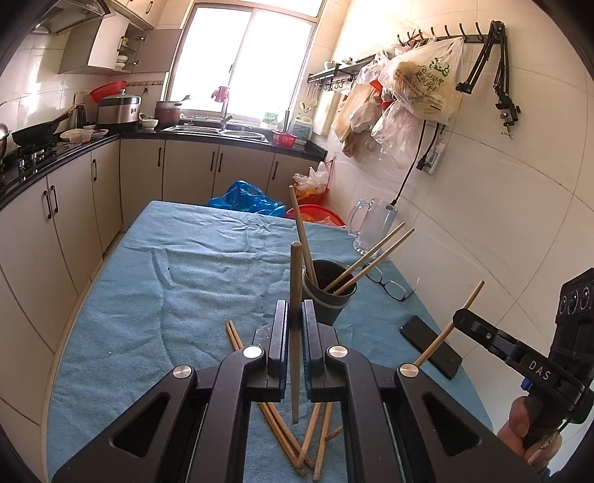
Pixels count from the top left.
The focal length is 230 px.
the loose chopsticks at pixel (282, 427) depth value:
20.6 centimeters
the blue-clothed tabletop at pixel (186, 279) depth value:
36.5 centimeters
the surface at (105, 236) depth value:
112.4 centimeters
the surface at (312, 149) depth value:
162.8 centimeters
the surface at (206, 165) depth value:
133.0 centimeters
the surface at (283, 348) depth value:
8.3 centimeters
